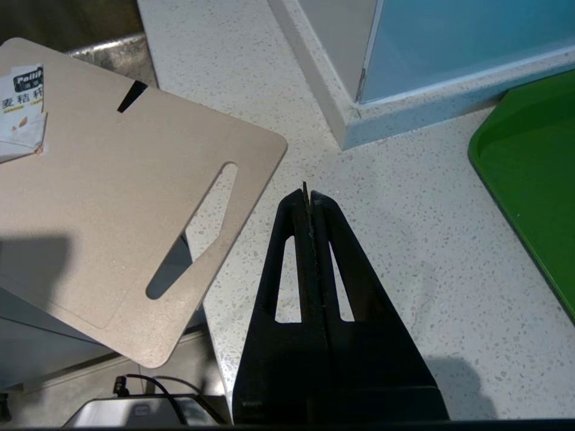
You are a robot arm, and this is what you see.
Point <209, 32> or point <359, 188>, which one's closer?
point <359, 188>
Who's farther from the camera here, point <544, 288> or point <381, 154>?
point <381, 154>
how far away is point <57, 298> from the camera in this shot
323mm
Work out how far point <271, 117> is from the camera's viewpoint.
403mm
